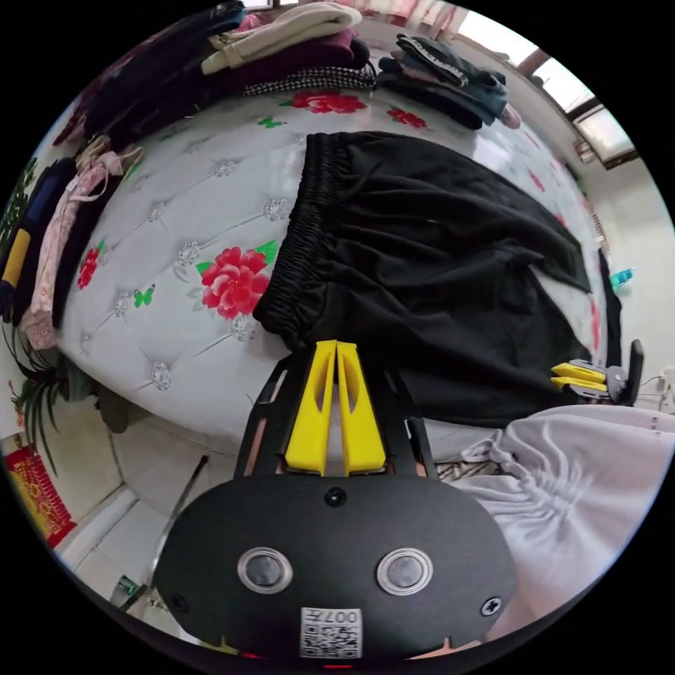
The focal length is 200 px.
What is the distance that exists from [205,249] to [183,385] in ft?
0.574

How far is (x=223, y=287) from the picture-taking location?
8.18 inches

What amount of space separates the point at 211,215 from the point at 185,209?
0.186ft

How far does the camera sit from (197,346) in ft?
0.649

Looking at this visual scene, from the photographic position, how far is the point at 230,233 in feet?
0.689

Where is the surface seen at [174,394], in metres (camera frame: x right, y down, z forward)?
(-0.209, 0.066, 0.191)

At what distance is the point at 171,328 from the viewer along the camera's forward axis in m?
0.194

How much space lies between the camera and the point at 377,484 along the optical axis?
0.048m

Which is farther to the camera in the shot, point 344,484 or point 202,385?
point 202,385

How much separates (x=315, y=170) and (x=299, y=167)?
0.108 feet

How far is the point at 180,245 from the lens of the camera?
19.9cm

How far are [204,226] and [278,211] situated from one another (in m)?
0.107

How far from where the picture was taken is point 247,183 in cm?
21.1

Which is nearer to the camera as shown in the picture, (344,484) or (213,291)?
(344,484)

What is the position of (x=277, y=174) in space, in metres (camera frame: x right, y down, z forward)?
(-0.091, -0.243, 0.217)

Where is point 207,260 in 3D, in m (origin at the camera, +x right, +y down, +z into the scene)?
(-0.168, -0.103, 0.205)

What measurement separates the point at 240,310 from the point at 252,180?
19.8 centimetres

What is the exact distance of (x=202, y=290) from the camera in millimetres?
204

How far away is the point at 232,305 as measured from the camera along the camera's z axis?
20.8 centimetres

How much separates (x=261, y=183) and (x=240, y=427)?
0.327 metres

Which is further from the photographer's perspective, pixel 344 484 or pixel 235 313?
pixel 235 313
